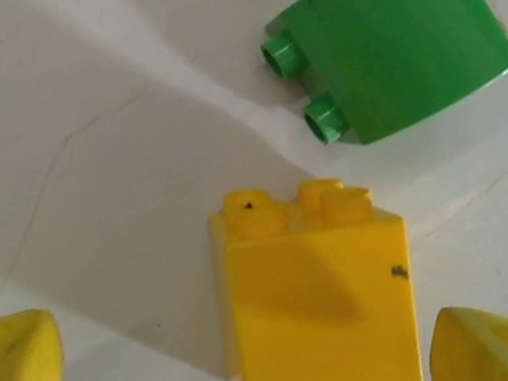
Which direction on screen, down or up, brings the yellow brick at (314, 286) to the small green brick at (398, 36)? up
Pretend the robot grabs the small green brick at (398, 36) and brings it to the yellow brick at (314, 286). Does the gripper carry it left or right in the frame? left
